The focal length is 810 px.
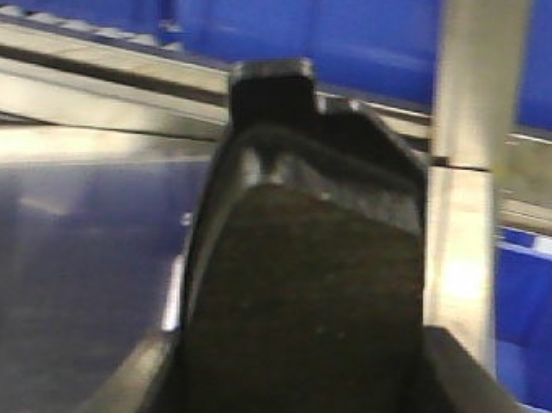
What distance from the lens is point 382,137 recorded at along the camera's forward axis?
11.4cm

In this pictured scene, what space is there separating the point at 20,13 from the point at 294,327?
82.0 centimetres

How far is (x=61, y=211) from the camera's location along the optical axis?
0.633m

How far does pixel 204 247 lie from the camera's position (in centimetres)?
11.0

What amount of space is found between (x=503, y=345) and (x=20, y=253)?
87.2 centimetres

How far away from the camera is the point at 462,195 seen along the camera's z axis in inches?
25.48

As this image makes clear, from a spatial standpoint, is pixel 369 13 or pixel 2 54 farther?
pixel 2 54

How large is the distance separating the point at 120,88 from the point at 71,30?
3.09 inches

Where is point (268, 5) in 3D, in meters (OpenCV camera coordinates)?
(-0.006, -0.187, 0.750)

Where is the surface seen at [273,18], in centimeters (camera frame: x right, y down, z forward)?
(-0.2, -17.7, 75.6)

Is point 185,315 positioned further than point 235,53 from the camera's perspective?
No

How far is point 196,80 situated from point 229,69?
3.9cm

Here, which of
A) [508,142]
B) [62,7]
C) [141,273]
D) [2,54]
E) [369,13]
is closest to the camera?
[141,273]

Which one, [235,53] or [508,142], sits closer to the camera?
[508,142]

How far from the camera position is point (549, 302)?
117.4 cm

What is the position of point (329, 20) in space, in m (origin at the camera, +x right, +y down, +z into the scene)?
(0.050, -0.173, 0.745)

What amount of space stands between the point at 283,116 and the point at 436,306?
44.5 centimetres

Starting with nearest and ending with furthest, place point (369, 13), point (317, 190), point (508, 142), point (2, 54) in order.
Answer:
point (317, 190), point (508, 142), point (369, 13), point (2, 54)

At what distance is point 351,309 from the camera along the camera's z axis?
109 millimetres

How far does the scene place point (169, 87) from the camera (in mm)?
767

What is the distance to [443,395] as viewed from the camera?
97 millimetres

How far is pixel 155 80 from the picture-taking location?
0.766 metres
